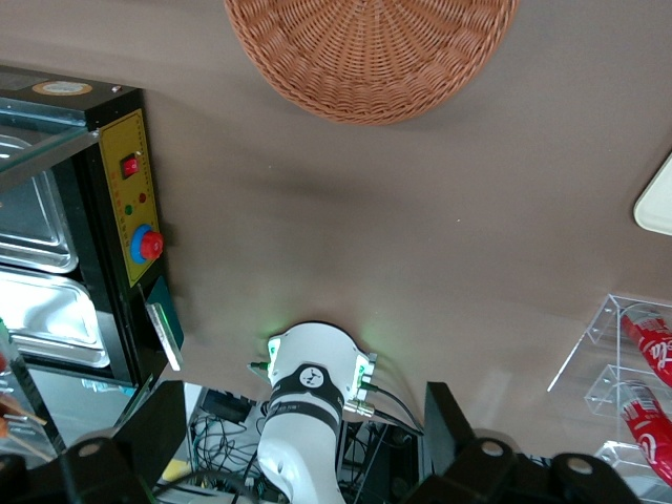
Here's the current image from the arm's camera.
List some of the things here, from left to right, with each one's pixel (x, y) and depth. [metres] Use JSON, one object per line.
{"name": "silver metal tray", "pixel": [35, 233], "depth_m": 0.567}
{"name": "silver metal tray", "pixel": [55, 317], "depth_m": 0.626}
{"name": "round wicker basket", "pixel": [345, 61], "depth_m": 0.465}
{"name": "clear acrylic rack", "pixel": [587, 389], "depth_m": 0.728}
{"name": "red soda bottle", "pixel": [642, 322], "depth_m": 0.587}
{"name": "red soda bottle", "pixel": [643, 414], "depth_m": 0.566}

